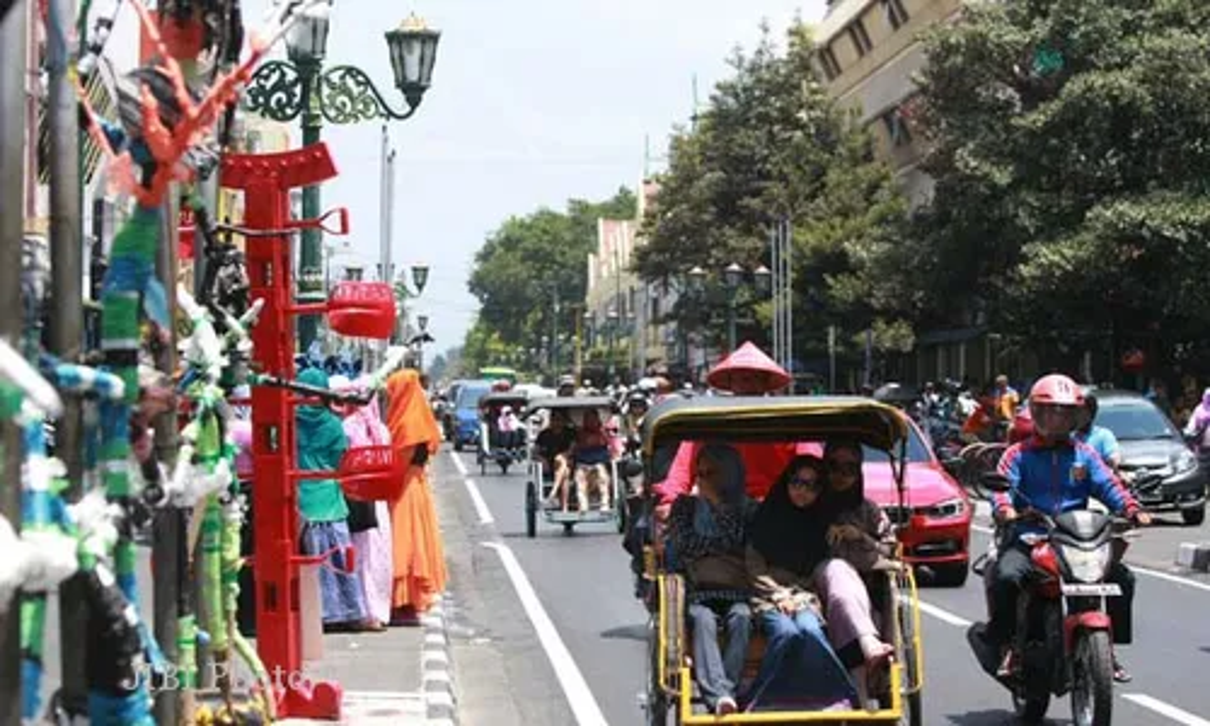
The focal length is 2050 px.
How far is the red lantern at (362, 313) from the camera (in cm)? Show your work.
Edges: (326, 310), (397, 310)
True size ≈ 33.6 cm
Apparent size = 397 − 326 = 71 px
Depth = focal length × true size ÷ apparent size = 2050 × 33.6 ÷ 71 = 970.1 cm
